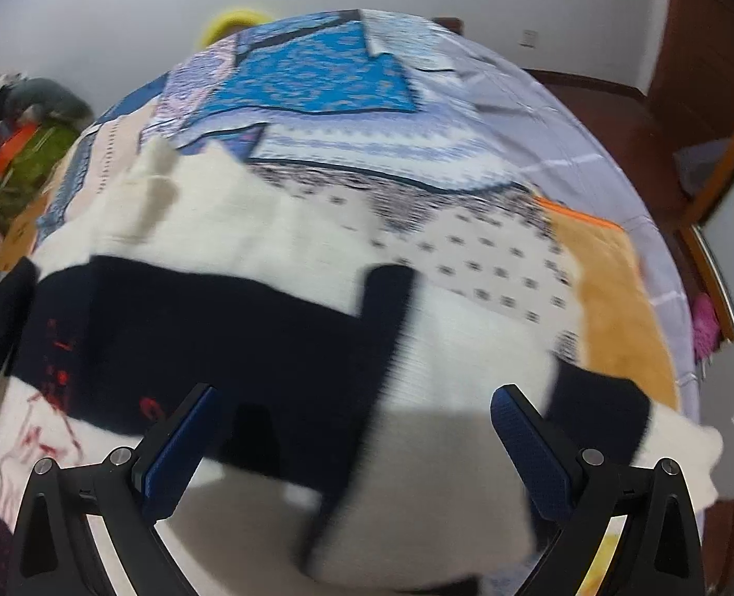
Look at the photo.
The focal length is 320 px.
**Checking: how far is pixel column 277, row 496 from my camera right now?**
110 mm.

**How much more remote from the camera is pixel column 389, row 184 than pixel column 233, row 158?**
37 mm.

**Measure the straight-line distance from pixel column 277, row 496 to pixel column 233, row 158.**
193 mm.

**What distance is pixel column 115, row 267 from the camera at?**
145 mm.

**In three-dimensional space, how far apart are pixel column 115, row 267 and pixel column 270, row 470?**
142 mm.

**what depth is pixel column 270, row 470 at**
114 mm.

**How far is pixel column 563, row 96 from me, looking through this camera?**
1128 mm.

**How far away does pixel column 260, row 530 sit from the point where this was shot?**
100 mm.

